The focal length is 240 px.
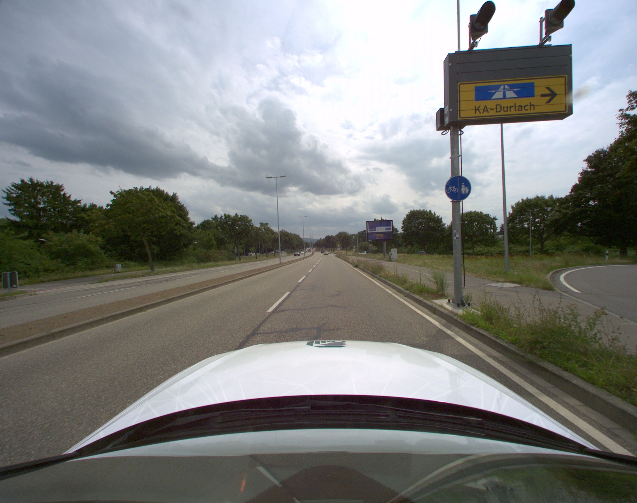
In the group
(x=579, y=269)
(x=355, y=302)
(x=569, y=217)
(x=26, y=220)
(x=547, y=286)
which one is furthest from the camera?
(x=26, y=220)

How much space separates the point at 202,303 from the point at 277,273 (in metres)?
9.46

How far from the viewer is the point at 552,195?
1823 inches

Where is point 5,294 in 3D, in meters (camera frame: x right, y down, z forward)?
(-13.91, 1.92, 10.43)

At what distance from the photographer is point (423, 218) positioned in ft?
194

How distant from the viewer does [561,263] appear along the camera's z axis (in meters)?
18.7

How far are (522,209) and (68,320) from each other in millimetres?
63195

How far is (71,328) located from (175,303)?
8.76 feet

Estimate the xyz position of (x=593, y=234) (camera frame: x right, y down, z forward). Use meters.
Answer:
(36.91, -2.13, 32.52)

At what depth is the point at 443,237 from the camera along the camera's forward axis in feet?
195

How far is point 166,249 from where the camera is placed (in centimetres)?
3912

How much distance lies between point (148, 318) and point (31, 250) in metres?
27.2

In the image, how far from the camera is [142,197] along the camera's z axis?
2406cm

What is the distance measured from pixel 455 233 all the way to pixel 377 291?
56.3 metres

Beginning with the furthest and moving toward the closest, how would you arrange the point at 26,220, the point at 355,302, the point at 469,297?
the point at 26,220
the point at 355,302
the point at 469,297

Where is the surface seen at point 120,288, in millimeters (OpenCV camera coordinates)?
(-10255, 1900, 12060)

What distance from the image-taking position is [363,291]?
8.81 meters

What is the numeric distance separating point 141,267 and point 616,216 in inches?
2288

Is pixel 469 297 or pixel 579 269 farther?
pixel 579 269

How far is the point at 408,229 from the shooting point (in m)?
60.5

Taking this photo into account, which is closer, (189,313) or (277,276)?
(189,313)

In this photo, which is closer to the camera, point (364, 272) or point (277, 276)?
point (277, 276)

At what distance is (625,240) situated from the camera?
30.7 meters
